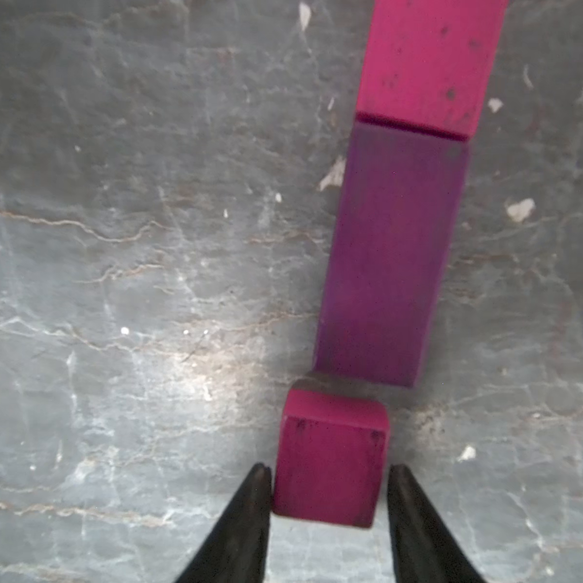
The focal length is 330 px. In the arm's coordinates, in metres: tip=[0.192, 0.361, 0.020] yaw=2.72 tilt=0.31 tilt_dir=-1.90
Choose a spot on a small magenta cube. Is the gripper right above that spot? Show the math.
Small magenta cube: pixel (330, 465)
Spot straight below the gripper: (336, 478)
Gap right in the picture ~ -0.001 m
Gap up in the picture ~ 0.008 m
Picture right, in the arm's axes = (cos(yaw), sin(yaw)) = (cos(2.72), sin(2.72)) = (-0.912, 0.409)
Picture up, in the arm's axes = (-sin(yaw), cos(yaw)) = (-0.409, -0.912)
Move = gap right * picture right + gap up * picture up = -0.001 * (-0.912, 0.409) + 0.008 * (-0.409, -0.912) = (-0.002, -0.008) m
New position = tip + move = (0.192, 0.361) + (-0.002, -0.008) = (0.190, 0.353) m
Length of the move = sqrt((-0.002)**2 + (-0.008)**2) = 0.008 m
Lined up (within 0.02 m)? 0.008 < 0.02, so yes
